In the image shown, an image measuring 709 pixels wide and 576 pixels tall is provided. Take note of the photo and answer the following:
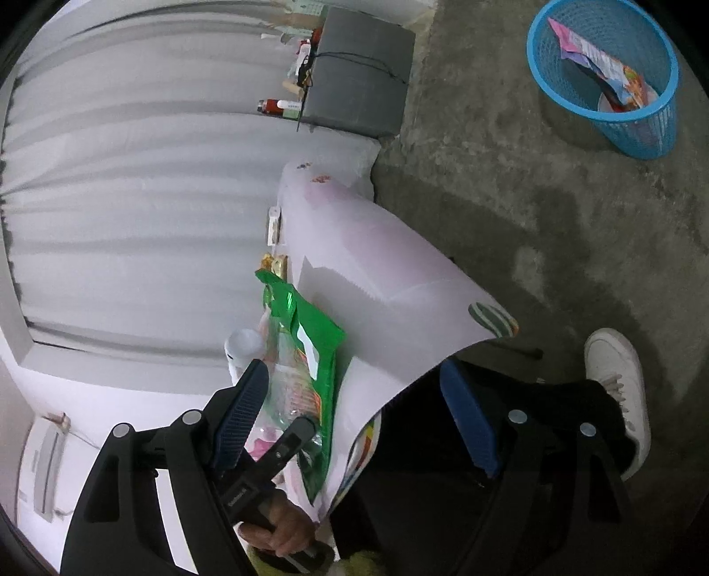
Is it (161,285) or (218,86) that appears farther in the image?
(161,285)

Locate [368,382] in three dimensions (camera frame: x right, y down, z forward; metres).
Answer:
(0.009, 0.045, 0.135)

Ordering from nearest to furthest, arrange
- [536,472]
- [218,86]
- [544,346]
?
[536,472]
[544,346]
[218,86]

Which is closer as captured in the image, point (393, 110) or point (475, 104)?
point (475, 104)

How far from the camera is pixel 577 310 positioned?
38.6 centimetres

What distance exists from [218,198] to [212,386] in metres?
0.988

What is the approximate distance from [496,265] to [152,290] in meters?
1.460

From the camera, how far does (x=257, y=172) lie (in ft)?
3.440

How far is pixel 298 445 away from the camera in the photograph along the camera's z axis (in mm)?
174

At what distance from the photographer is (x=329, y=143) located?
3.533ft

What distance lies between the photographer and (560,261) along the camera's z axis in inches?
16.63

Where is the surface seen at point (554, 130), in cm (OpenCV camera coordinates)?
(43.5, -35.0, 37.9)

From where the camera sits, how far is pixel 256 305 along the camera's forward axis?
1343mm

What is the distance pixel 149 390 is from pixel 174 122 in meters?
1.351

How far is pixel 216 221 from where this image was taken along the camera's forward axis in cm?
109.7

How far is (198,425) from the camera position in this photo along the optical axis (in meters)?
0.067

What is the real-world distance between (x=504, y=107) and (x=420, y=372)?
735 mm

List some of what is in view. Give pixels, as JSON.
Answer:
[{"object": "blue bin", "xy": [638, 129]}]
